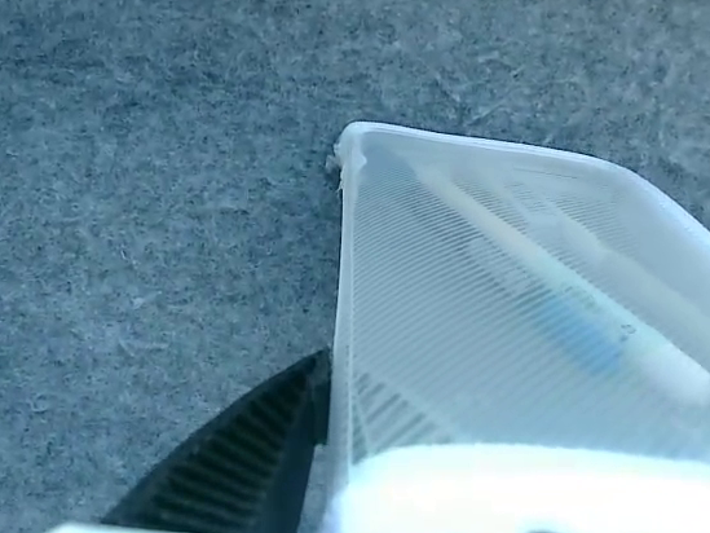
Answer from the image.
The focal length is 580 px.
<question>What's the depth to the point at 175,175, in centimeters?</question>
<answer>24.9 centimetres</answer>
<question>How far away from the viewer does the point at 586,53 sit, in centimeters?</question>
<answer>25.8 centimetres</answer>
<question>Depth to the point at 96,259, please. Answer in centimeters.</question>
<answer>24.9 centimetres</answer>
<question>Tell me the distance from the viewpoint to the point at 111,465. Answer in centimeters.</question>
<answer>25.7 centimetres</answer>
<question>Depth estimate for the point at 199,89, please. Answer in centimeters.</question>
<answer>24.7 centimetres</answer>
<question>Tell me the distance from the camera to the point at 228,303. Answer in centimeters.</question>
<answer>25.5 centimetres</answer>
